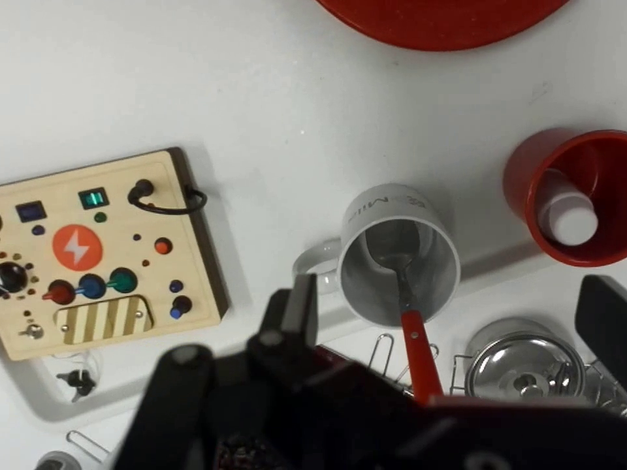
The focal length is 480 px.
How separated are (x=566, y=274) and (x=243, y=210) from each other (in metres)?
0.28

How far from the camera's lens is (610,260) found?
303 mm

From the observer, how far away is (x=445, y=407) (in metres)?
0.09

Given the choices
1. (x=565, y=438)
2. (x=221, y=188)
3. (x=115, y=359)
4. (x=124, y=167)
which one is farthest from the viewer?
(x=115, y=359)

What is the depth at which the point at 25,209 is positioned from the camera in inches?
15.86

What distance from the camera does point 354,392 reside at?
9.1cm

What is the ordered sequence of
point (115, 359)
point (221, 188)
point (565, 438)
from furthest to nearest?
point (115, 359) → point (221, 188) → point (565, 438)

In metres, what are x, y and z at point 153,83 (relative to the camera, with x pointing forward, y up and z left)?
(0.393, 0.120, 0.126)

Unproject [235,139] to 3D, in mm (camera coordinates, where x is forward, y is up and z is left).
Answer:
(398, 78, 63)

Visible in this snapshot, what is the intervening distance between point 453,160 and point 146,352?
331 mm

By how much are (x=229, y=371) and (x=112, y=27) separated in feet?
1.17

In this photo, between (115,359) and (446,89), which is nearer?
(446,89)

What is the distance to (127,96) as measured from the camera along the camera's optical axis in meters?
0.40

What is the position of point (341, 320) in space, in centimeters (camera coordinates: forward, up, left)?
(40.8, -7.3, -2.4)

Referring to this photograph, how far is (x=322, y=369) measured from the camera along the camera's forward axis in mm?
101

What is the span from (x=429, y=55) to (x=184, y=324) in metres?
0.30

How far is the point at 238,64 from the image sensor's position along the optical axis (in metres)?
0.38

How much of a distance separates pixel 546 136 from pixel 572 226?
0.07 meters

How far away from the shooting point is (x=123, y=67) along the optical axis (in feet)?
1.28

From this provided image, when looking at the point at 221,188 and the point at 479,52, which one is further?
the point at 221,188

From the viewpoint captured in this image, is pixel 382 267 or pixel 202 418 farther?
pixel 382 267

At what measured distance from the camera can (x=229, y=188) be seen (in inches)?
16.17

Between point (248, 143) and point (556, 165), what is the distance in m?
0.25
